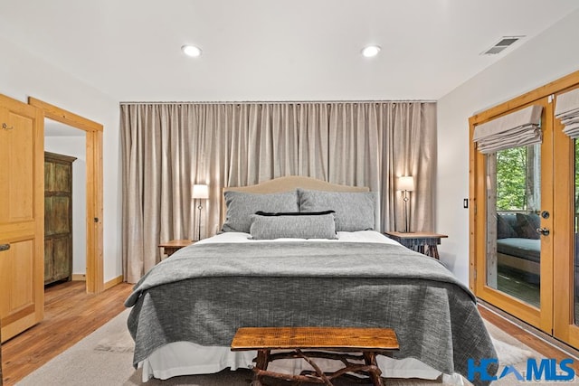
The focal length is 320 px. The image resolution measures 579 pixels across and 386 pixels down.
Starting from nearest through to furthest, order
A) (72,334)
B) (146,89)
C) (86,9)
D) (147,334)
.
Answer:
(147,334), (86,9), (72,334), (146,89)

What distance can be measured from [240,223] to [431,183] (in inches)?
102

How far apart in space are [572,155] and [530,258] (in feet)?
3.15

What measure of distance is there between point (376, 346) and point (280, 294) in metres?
0.61

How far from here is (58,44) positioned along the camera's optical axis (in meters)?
2.70

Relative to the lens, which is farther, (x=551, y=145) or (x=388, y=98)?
(x=388, y=98)

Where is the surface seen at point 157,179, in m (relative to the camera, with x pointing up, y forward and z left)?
(0.18, 4.26, 1.76)

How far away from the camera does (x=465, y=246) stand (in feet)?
11.9

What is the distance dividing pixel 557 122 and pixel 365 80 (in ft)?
5.74

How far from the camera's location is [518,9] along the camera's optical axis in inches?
88.0

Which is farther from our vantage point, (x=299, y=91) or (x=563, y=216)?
(x=299, y=91)

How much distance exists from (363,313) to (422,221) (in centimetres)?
277

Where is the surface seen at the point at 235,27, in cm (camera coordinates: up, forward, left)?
(126, 243, 41)

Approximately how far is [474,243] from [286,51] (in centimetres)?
279

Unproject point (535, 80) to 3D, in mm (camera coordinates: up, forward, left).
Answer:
(930, 2641, -2035)

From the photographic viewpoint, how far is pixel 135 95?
398 cm

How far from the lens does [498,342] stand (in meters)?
2.39

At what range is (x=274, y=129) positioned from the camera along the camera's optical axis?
13.9ft

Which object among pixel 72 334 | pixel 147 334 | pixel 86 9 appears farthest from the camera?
pixel 72 334

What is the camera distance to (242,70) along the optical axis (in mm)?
3207

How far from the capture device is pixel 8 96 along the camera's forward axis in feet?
8.61

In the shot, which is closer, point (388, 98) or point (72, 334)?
point (72, 334)

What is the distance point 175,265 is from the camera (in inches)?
79.9
